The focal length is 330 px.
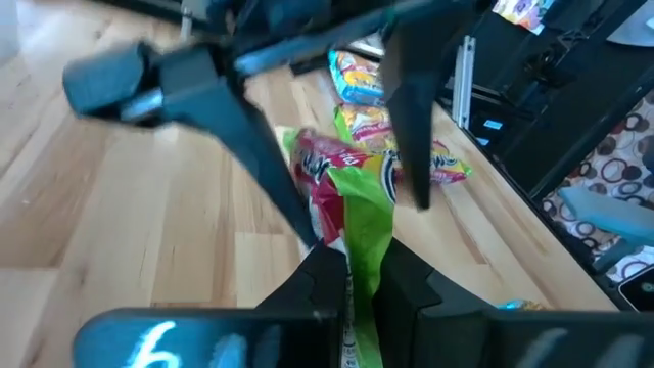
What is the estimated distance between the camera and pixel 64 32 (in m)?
0.329

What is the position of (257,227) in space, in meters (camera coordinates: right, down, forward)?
(-0.051, 0.029, 0.232)

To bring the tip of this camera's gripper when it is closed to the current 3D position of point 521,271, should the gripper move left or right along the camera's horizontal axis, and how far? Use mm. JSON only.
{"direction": "right", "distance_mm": 170}

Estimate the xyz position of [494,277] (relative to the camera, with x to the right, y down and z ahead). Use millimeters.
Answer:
(143, 79, 286)

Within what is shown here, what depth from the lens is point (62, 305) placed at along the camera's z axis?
0.154m

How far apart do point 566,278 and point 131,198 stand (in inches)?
15.26

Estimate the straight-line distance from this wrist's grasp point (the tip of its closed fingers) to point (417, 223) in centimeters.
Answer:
20.8

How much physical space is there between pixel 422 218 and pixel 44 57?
36.7 cm

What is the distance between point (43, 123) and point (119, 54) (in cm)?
17.2

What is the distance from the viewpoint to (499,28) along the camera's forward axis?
113.60 inches

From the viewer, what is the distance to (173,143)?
0.872 ft

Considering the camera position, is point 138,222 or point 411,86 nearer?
point 411,86

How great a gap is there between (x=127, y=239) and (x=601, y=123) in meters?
2.133

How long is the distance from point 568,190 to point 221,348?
2.867 feet

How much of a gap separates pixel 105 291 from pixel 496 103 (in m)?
0.700

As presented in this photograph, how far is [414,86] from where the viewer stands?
13.1 cm

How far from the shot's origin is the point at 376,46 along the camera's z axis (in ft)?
2.041

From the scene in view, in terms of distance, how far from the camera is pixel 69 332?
5.79 inches

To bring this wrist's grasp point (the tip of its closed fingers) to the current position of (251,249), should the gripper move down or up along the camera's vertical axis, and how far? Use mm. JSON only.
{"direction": "down", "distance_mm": 22}

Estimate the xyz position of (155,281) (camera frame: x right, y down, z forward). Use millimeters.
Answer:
(-94, 51, 178)

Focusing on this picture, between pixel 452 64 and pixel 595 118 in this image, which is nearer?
pixel 452 64

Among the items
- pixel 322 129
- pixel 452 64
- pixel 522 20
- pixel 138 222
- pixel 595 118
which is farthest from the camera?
pixel 522 20

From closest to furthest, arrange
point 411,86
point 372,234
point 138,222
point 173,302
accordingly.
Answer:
point 372,234 < point 411,86 < point 173,302 < point 138,222

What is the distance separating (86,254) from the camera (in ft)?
0.576

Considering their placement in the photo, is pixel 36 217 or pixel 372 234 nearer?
pixel 372 234

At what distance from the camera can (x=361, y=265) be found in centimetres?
8.9

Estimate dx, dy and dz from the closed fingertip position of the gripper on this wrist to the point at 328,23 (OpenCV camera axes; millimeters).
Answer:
(-10, -85, 22)
